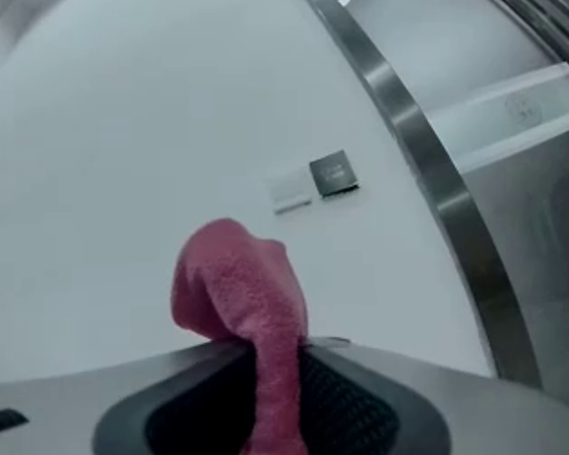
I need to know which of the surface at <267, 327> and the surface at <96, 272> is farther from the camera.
The surface at <96, 272>.
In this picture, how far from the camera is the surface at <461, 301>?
45.4 cm.
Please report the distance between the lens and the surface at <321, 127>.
61.2 cm.
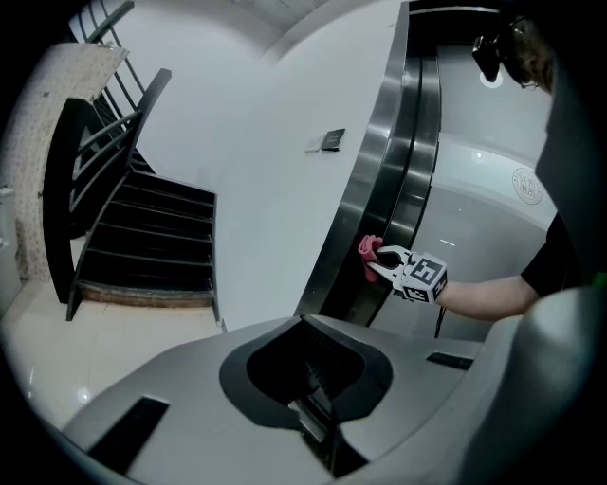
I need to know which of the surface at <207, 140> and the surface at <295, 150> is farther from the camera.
The surface at <207, 140>.
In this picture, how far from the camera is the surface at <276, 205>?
66.3 cm.
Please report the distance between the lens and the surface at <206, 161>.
215.2 cm.
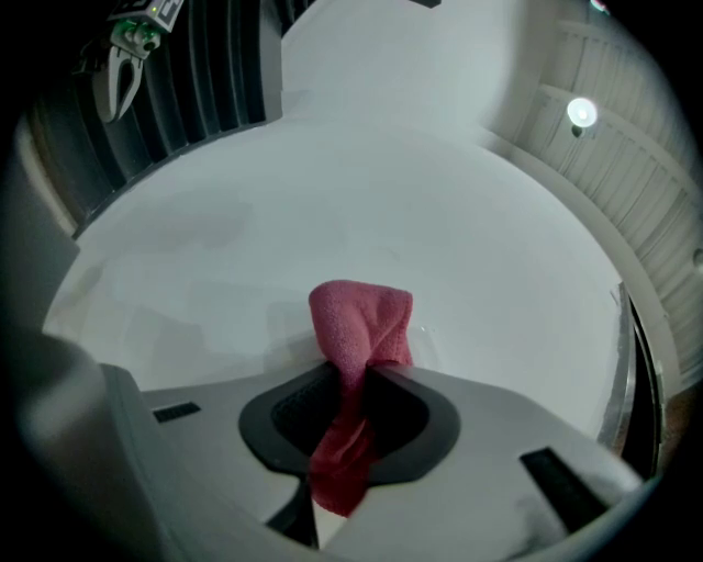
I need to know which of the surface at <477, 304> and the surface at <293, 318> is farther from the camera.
The surface at <477, 304>.
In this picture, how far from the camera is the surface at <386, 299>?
11.8 cm.
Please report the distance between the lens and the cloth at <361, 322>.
10.8 cm.
